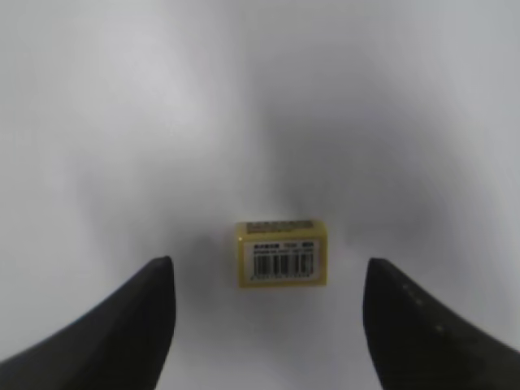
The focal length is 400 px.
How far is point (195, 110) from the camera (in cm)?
13.7
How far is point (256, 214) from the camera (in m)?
0.147
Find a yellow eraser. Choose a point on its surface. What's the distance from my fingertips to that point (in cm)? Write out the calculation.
Where the fingertips would meet: pixel (269, 297), depth ≈ 12.0 cm
Yellow eraser: pixel (280, 253), depth ≈ 13.9 cm
Forward = object depth - fingertip depth = 13.9 - 12.0 = 1.9 cm
Right of the fingertips ≈ 0.4 cm
Down from the fingertips ≈ -0.9 cm
Distance = √(forward² + right² + down²) = √(1.9² + 0.4² + (-0.9)²) = 2.1 cm
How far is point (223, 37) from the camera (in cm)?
13.2
